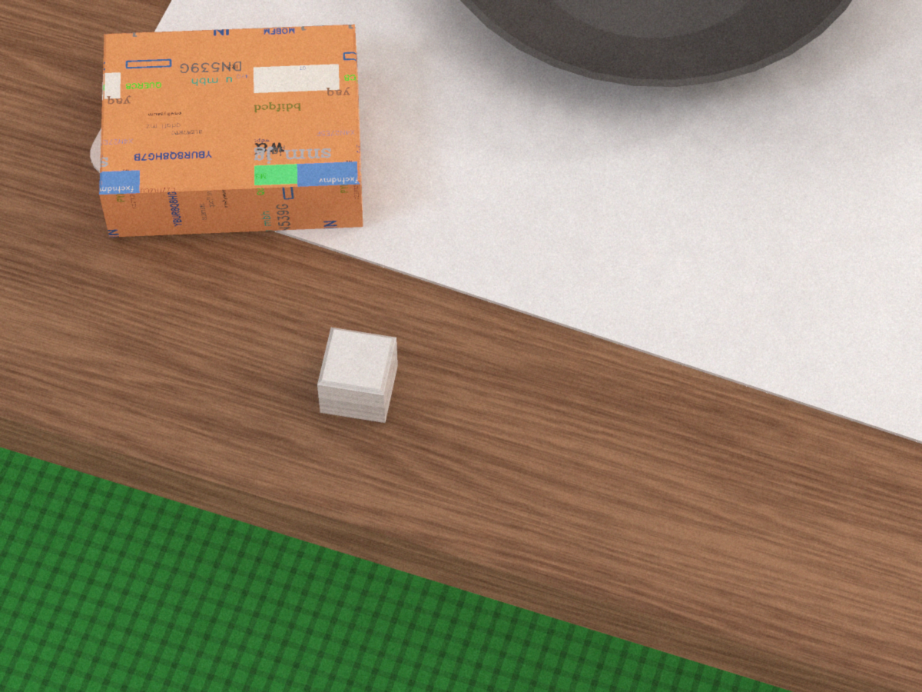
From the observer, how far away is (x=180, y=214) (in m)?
0.79

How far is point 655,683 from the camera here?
159.8 centimetres

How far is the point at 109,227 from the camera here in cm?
79.1

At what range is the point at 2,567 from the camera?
5.377 ft

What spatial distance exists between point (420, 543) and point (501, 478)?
0.03 meters

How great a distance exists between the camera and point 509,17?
82.1 cm

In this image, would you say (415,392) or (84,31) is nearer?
(415,392)

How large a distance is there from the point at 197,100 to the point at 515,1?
12.2cm

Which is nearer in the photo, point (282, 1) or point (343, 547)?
point (343, 547)

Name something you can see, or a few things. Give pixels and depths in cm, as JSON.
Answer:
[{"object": "block", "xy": [357, 374], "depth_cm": 74.8}]

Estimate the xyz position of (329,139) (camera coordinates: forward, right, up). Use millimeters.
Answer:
(783, -44, 69)

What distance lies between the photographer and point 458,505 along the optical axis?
2.460ft

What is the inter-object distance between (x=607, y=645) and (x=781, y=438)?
86.7 centimetres

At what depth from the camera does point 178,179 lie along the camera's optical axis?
2.544 feet

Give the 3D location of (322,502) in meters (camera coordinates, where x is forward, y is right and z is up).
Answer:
(0.750, -0.044, -0.050)

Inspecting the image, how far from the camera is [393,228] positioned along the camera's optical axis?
0.80 metres

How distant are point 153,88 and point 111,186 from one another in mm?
41

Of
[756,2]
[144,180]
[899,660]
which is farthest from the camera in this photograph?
[756,2]
